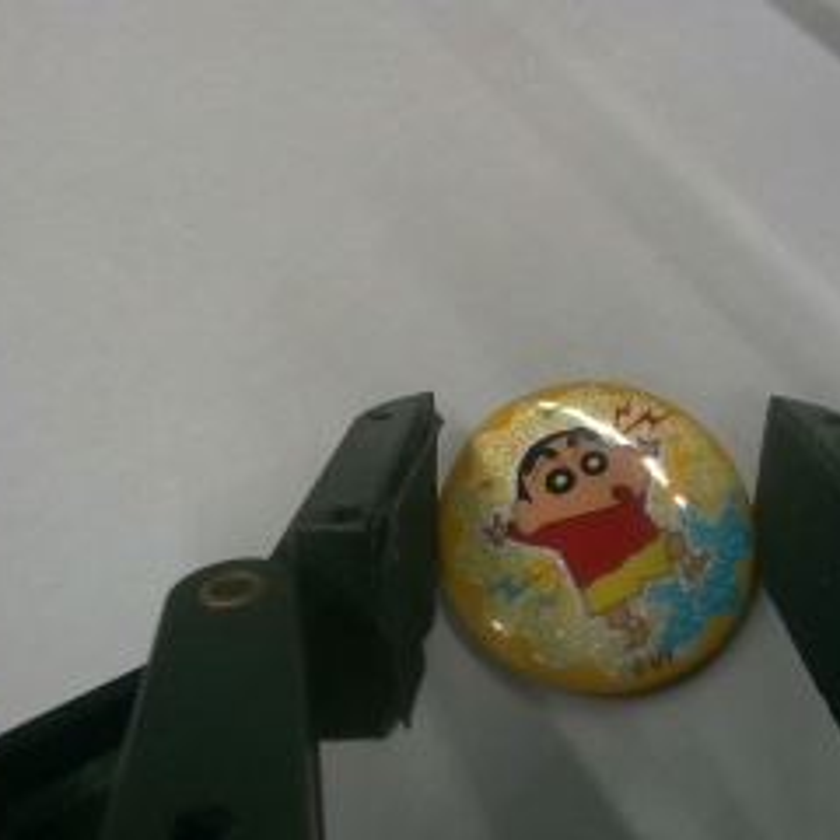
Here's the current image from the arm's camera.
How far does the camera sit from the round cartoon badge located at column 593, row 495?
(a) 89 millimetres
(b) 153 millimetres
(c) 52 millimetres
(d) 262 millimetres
a

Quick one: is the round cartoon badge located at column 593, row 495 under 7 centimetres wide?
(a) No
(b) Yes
b

